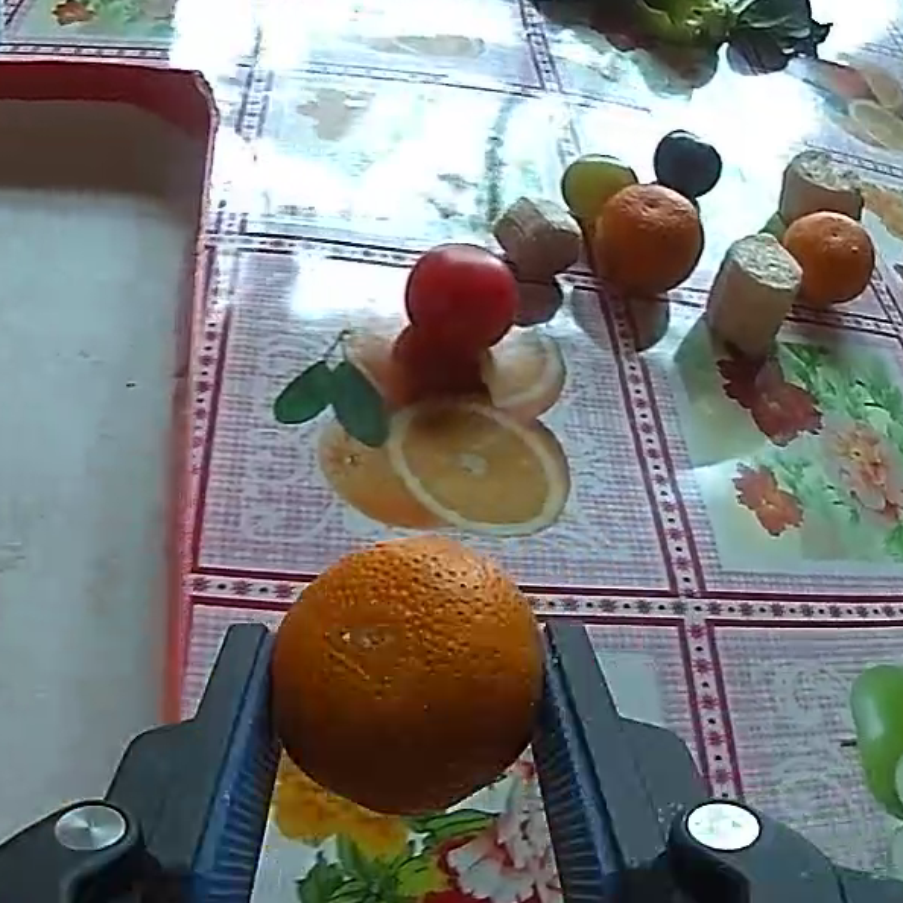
Query: Is it correct to say that the orange at pixel 411,655 sits nearer to the camera than the yellow-green fruit at pixel 596,181?
Result: yes
Query: If the gripper traveled in a straight line from the camera to each object, which trip would be longer, the yellow-green fruit at pixel 596,181 or the orange at pixel 411,655?
Result: the yellow-green fruit
Query: If the orange at pixel 411,655 and the yellow-green fruit at pixel 596,181 traded places in a tray, with the yellow-green fruit at pixel 596,181 moving to where the orange at pixel 411,655 is, which way in the image would the yellow-green fruit at pixel 596,181 move, right or left?
Result: left
Query: Suppose the image were accidentally flipped horizontally. Would the orange at pixel 411,655 then show up to the right or left of the yellow-green fruit at pixel 596,181?
Result: right
Query: Working up from the photo's lower edge, would the yellow-green fruit at pixel 596,181 be met later than the orange at pixel 411,655?
Result: yes
Query: Compared with the yellow-green fruit at pixel 596,181, does the orange at pixel 411,655 have more room between it and the photo's bottom edge?
Result: no
